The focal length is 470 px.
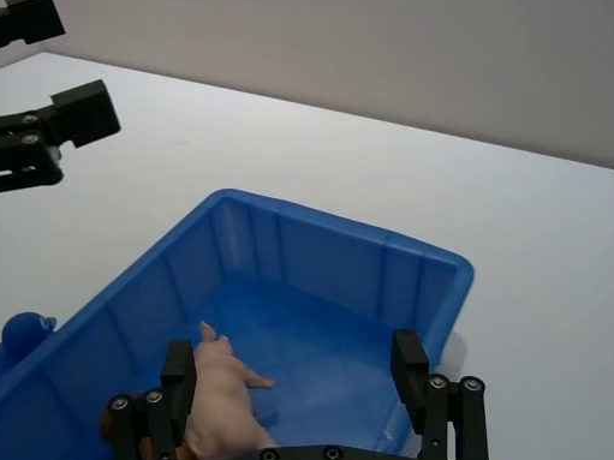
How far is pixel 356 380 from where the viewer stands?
0.29 m

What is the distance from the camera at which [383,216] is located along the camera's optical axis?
41.4cm

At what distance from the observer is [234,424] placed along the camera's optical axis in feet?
0.70

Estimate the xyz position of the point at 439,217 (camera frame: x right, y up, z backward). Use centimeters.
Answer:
(11.2, 1.0, -40.9)

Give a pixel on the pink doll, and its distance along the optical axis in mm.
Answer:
(218, 401), 221 mm

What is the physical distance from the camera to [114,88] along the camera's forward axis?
2.141ft

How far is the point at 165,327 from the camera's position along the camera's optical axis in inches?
11.97

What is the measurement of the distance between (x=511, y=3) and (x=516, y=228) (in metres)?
0.20

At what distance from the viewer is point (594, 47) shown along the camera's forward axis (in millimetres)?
412

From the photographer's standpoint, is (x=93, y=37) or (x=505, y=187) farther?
(x=93, y=37)

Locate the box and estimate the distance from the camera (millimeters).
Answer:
[344, 222], 298 millimeters

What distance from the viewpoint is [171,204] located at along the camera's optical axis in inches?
17.37

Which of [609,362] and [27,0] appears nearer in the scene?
[27,0]

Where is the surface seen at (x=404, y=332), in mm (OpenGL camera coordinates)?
(35, -37, -172)

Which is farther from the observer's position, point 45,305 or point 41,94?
point 41,94

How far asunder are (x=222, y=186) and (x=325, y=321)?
195 millimetres

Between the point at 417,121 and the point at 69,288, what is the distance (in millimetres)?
394

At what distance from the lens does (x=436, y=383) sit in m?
0.15

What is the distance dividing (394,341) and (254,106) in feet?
1.55
